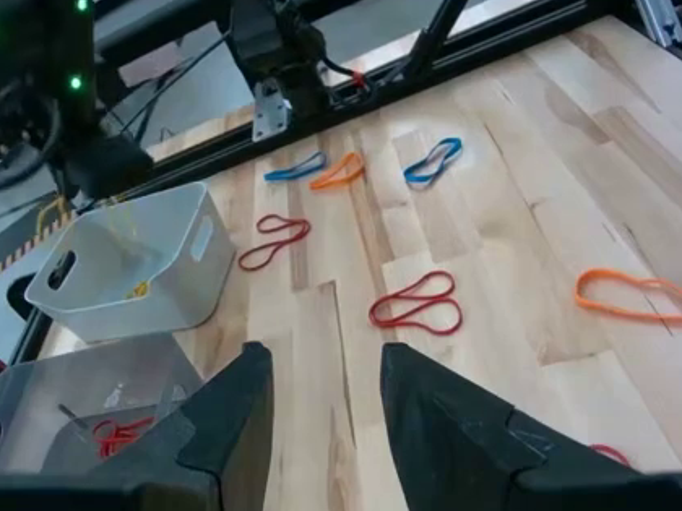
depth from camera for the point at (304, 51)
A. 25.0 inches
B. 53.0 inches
A.
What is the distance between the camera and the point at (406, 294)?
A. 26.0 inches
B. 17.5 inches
B.
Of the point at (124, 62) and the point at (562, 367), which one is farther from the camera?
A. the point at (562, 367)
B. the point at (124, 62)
B.
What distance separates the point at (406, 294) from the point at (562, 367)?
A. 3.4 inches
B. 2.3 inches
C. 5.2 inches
C.
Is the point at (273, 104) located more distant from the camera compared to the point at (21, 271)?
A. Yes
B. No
B.
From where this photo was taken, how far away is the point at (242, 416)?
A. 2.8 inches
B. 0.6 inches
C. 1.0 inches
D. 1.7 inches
A.
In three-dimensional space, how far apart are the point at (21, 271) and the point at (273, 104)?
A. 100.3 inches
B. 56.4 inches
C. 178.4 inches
A.
